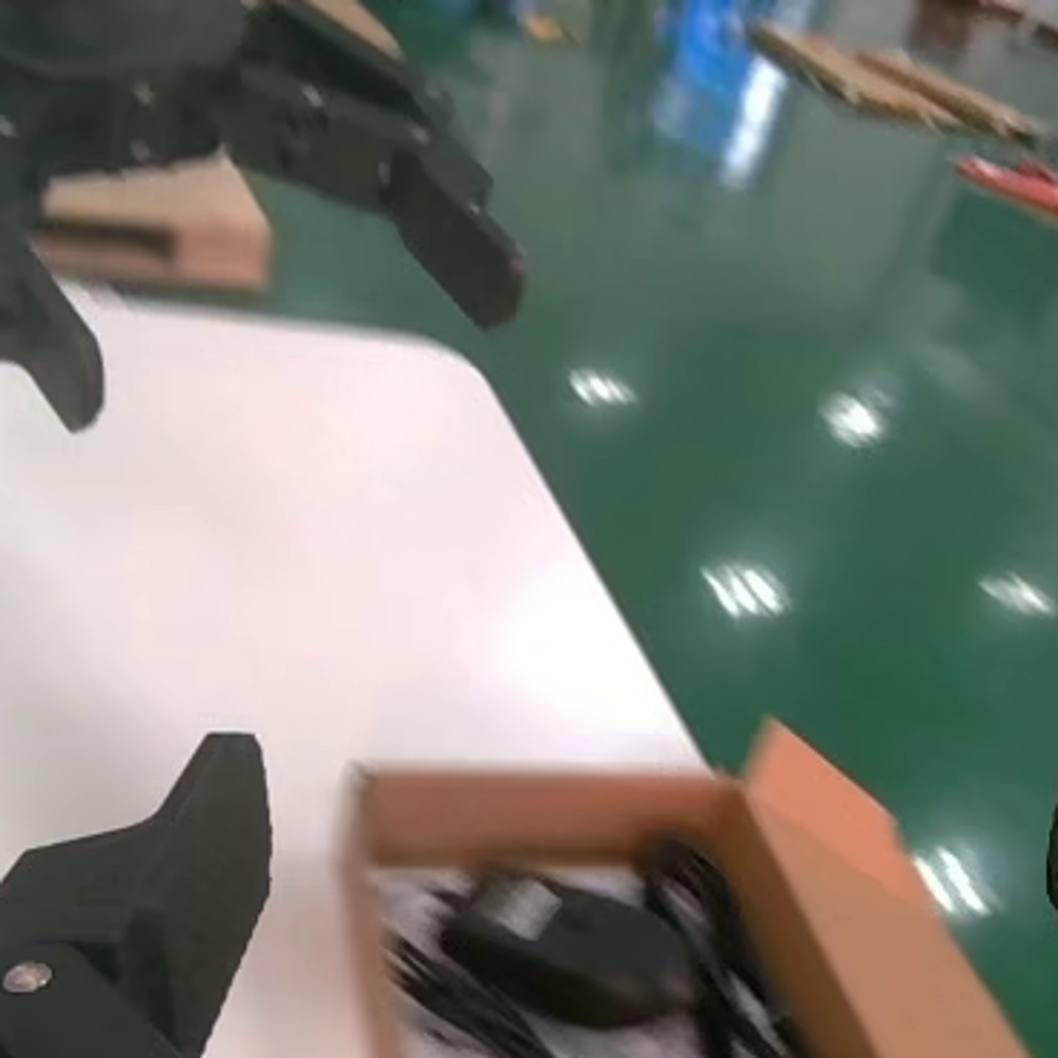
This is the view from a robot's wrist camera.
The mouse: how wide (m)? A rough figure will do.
0.05 meters

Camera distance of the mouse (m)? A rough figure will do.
0.48 meters

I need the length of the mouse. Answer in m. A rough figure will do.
0.10 meters

